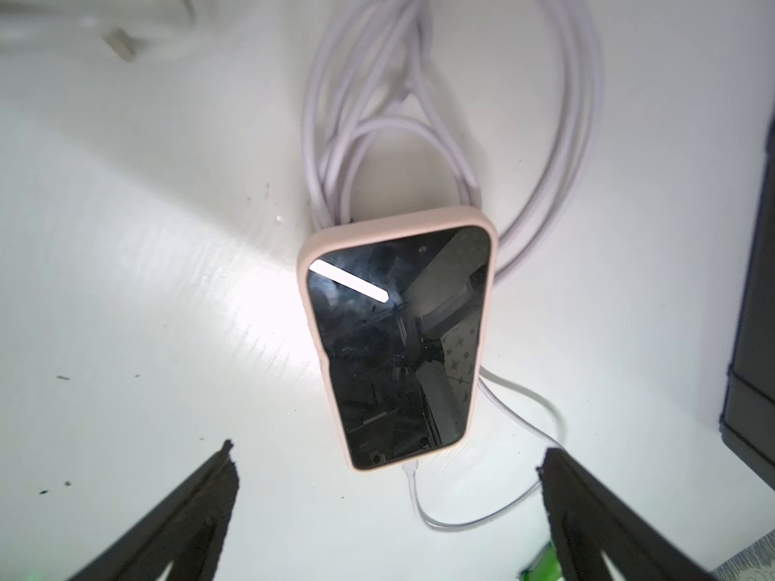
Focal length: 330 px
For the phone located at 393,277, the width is 70 millimeters.
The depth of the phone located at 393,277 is 117 millimeters.
